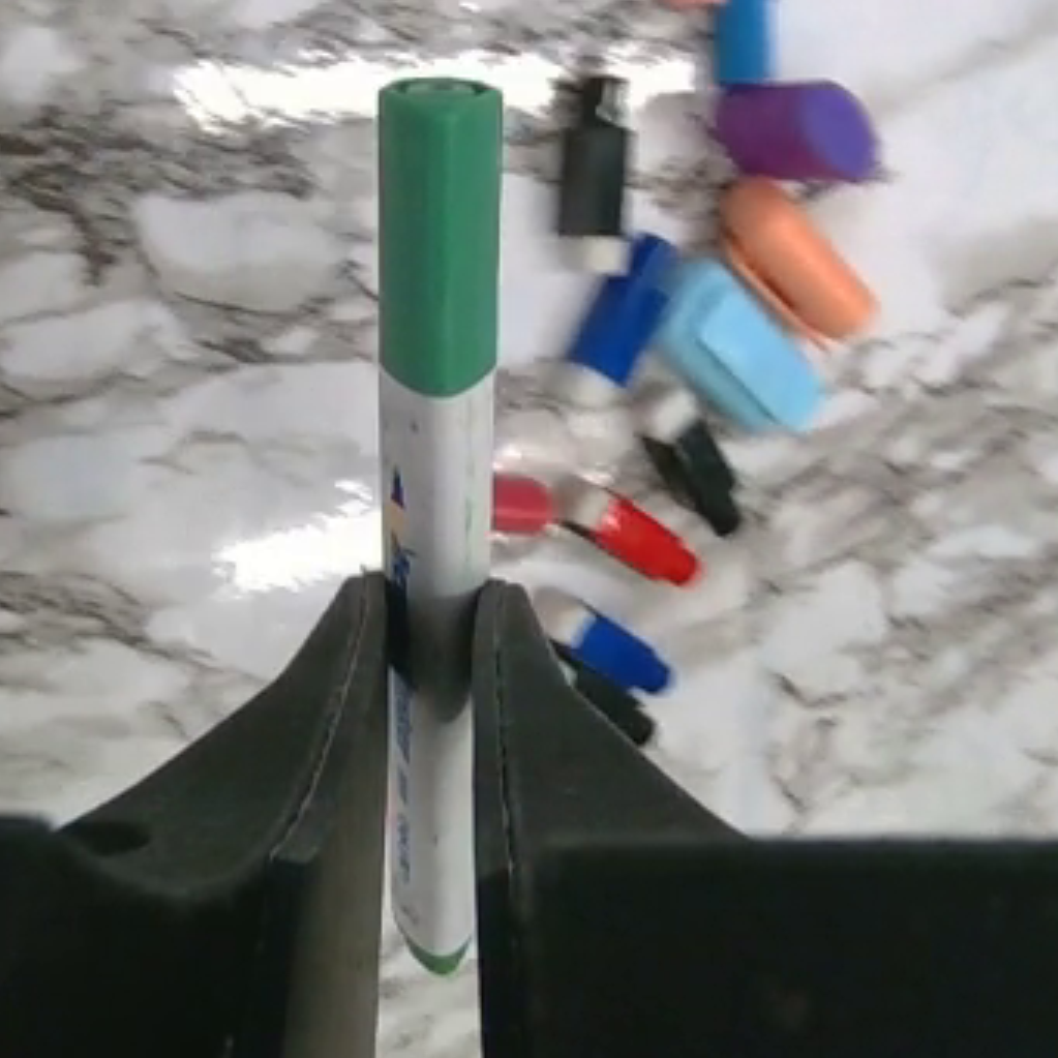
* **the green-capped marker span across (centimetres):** 1.2
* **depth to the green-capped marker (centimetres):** 11.2
